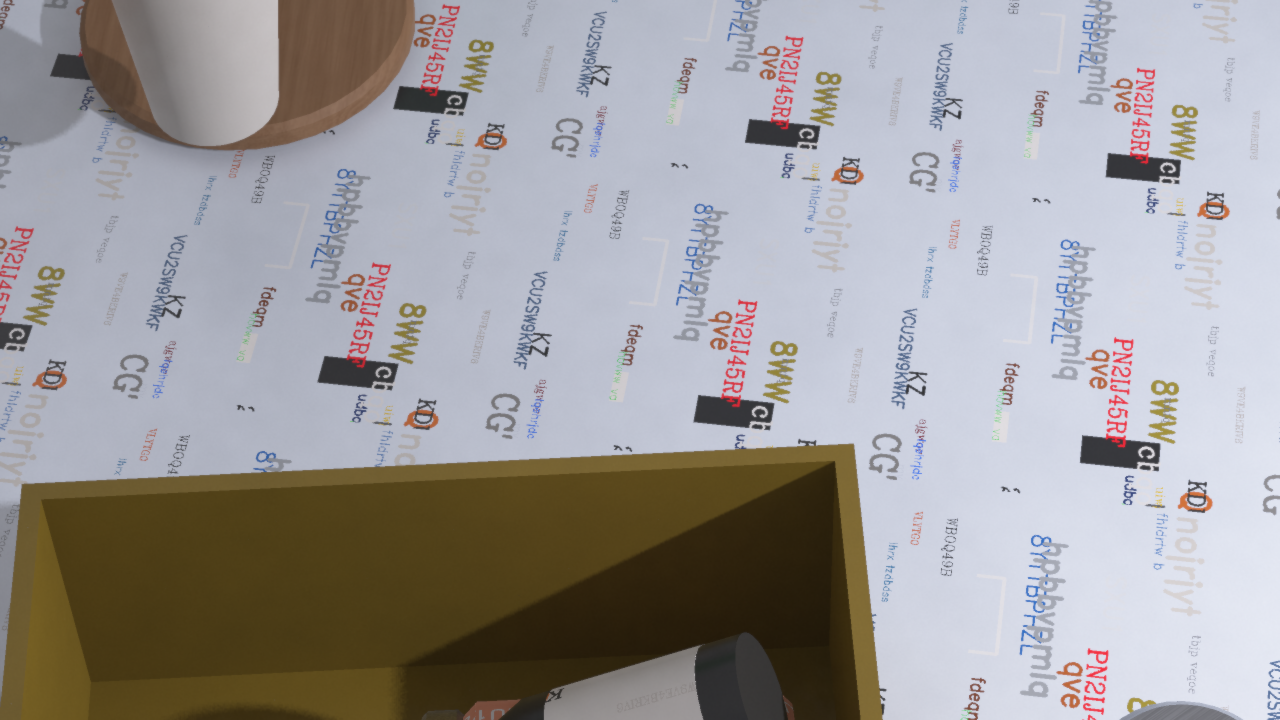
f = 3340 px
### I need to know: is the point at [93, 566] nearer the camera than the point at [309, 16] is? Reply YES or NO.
YES.

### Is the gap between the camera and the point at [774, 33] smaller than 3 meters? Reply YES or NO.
YES.

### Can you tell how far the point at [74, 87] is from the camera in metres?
1.5 meters.

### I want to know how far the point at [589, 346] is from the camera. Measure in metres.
1.4 meters.

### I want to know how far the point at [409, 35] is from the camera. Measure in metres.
1.5 meters.

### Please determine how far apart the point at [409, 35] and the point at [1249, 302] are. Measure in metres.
0.4 meters.

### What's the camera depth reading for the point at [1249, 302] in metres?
1.4 meters.

